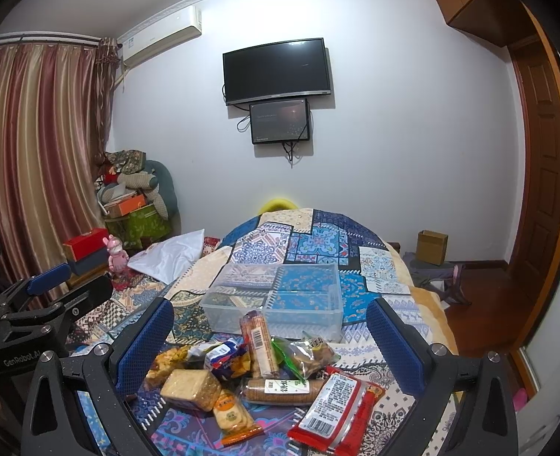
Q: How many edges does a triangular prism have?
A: A triangular prism has nine edges.
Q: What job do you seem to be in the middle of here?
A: Putting packaged food into a bin
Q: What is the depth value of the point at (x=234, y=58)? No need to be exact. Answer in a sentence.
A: The camera is 1.28m from the point at (x=234, y=58).
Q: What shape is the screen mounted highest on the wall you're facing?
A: A wide, flat rectangle
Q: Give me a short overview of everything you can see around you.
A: I'm in a room with pale walls, striped curtains on the left and a wooden door on the right. In front of me, a clear plastic bin and a pile of packaged food sit on a patterned patchwork cover. A black screen hangs high on the far wall, with an air conditioner up to its left.
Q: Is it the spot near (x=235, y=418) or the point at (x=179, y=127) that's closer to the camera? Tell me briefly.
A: Should be the spot near (x=235, y=418).
